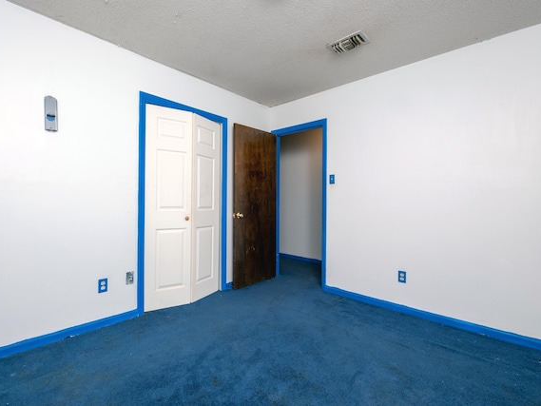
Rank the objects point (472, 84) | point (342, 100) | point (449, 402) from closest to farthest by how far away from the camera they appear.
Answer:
point (449, 402) < point (472, 84) < point (342, 100)

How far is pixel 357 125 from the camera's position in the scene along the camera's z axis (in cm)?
304

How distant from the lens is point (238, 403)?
4.53 feet

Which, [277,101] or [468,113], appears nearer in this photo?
[468,113]

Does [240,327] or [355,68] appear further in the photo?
[355,68]

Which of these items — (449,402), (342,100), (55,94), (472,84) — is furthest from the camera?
(342,100)

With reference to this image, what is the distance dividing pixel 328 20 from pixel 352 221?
2.10m

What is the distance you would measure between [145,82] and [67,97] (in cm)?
75

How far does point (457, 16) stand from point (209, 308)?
346 cm

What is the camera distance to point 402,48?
7.82 ft

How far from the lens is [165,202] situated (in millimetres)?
2628

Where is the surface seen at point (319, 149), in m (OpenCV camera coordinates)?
(0.92, -1.01, 4.61)

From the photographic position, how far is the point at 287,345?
1.96m

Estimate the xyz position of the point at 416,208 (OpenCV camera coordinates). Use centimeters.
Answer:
(155, 6, 263)

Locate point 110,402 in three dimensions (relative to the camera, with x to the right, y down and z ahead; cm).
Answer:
(-92, 114, 135)

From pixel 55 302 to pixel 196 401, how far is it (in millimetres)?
1505

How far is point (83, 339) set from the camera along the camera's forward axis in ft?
6.43

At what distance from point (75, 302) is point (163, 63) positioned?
2.53 meters

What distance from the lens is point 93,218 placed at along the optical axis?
2148 mm

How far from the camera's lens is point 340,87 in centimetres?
318

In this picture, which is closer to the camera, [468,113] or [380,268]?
[468,113]

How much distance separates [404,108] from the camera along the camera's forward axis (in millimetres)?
2718

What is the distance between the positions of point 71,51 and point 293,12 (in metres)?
1.93
